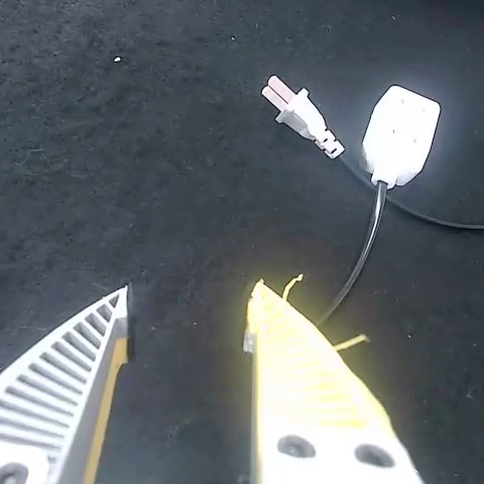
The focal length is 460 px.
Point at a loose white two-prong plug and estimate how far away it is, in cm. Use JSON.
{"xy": [300, 112], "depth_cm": 24.9}
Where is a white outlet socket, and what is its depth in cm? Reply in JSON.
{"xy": [401, 133], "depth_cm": 24.9}
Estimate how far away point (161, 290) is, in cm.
21.0
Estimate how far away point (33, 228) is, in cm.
21.5
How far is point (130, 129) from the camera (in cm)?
24.9
